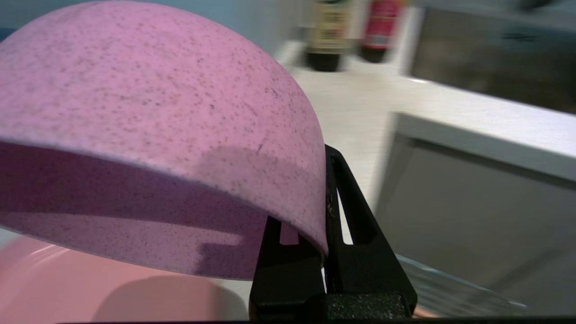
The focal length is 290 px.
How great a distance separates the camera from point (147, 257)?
177 millimetres

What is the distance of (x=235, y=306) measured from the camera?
0.803 feet

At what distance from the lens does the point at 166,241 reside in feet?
0.593
